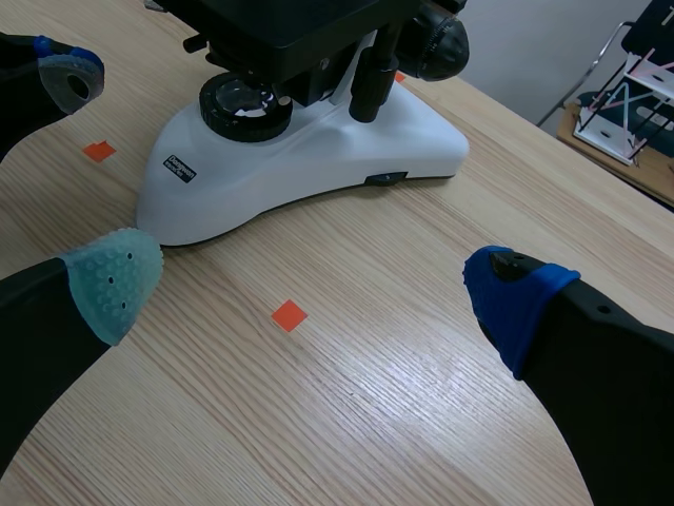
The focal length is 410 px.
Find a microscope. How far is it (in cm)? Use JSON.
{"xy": [308, 116], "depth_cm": 31.2}
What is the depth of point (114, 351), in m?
0.265
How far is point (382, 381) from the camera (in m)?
0.293
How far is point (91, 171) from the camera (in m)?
0.332
